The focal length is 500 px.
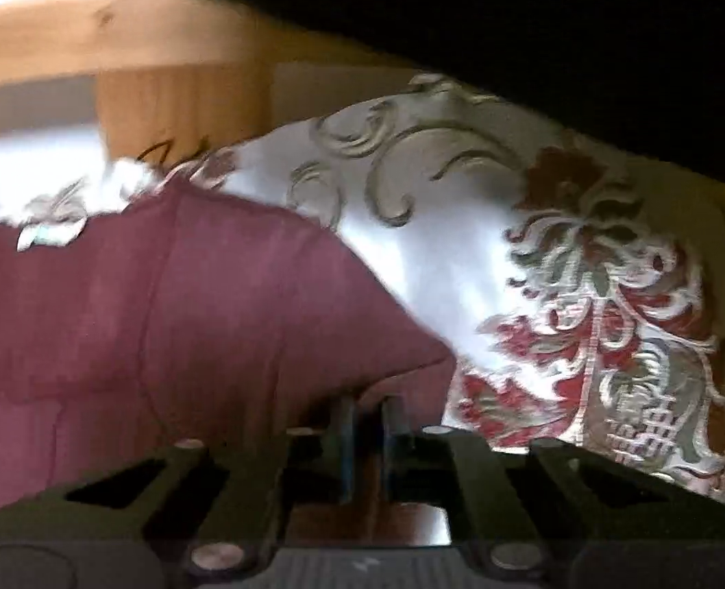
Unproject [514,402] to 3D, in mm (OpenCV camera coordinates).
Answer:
(58, 41, 185)

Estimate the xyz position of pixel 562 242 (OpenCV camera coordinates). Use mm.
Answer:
(84, -22, 202)

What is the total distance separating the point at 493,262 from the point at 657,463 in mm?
115

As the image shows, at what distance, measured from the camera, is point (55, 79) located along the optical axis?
0.949ft

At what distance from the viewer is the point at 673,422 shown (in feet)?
0.61

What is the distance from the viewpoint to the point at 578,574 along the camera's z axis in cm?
5.0

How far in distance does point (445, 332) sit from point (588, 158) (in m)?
0.10

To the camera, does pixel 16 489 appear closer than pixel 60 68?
Yes

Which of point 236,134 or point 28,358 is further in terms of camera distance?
point 236,134

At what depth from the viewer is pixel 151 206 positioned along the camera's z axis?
271mm

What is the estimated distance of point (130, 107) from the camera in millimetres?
299

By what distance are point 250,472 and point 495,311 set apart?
13.8 cm

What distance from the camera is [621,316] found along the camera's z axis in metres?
0.20

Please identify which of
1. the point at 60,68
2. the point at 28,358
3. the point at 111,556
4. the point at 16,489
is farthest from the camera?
the point at 60,68

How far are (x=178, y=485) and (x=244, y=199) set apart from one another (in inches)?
7.50

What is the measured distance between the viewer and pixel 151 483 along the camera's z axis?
0.07 m

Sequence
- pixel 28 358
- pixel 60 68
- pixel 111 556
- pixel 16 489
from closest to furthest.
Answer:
pixel 111 556
pixel 16 489
pixel 28 358
pixel 60 68

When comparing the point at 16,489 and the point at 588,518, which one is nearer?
the point at 588,518

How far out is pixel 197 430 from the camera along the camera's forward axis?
0.20 metres

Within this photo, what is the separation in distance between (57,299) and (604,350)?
0.875ft

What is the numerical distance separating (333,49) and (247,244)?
0.510ft

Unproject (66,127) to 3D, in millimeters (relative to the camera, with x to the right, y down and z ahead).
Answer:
(-223, -124, 323)

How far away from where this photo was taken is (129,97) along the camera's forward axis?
294 mm
